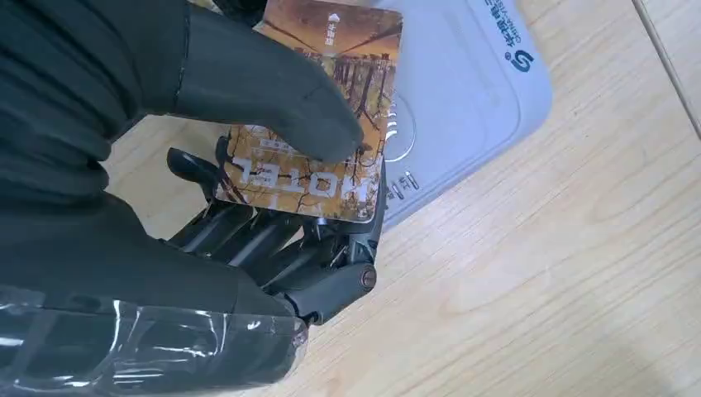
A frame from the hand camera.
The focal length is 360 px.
The spot at pixel [664, 376] lies at roughly 23.8 centimeters from the camera.
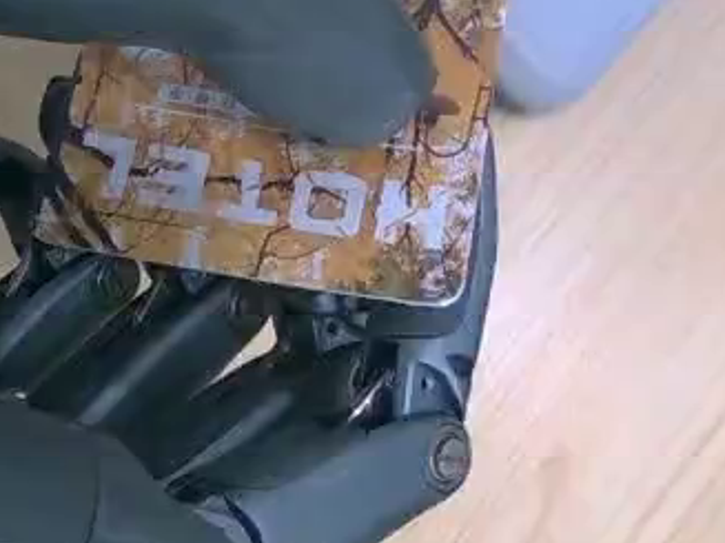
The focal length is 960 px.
The spot at pixel [253, 147] lies at roughly 11.9 centimeters from the camera.
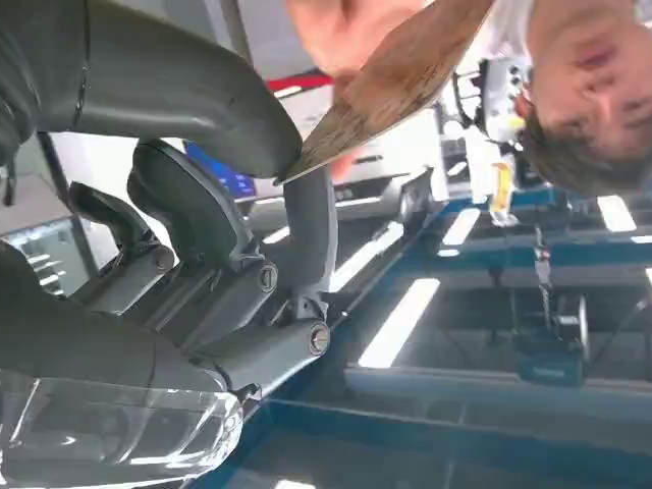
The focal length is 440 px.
The spot at pixel [483, 442] lies at roughly 208.9 centimeters from the camera.
